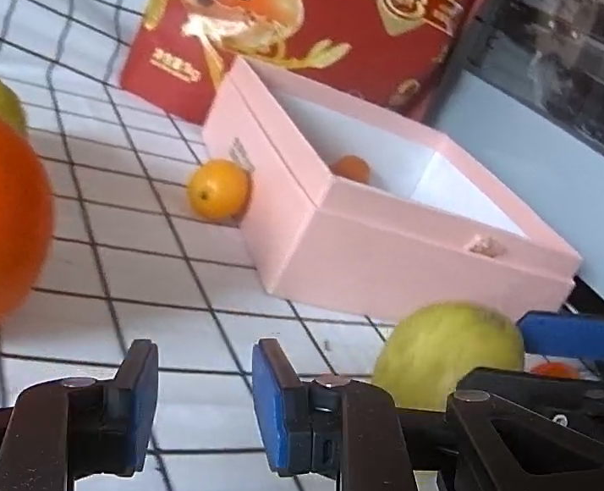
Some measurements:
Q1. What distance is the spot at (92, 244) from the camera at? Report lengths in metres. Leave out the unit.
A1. 0.278

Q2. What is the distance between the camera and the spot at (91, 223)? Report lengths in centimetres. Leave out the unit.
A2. 29.1

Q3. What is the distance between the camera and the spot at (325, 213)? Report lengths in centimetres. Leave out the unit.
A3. 29.1

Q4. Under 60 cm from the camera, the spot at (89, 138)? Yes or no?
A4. yes

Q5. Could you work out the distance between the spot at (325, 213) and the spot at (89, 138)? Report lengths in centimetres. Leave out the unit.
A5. 17.2

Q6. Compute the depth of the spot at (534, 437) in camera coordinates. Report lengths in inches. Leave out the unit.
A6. 3.4

